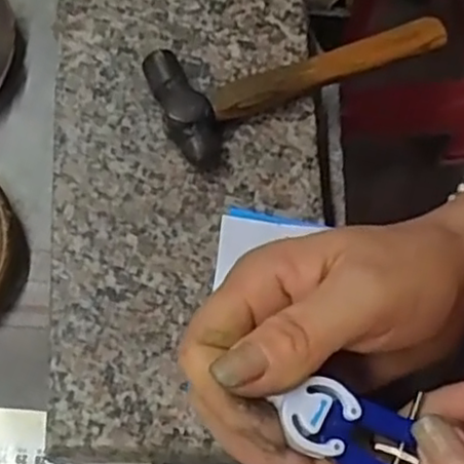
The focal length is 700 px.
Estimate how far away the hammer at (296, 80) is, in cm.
35.5
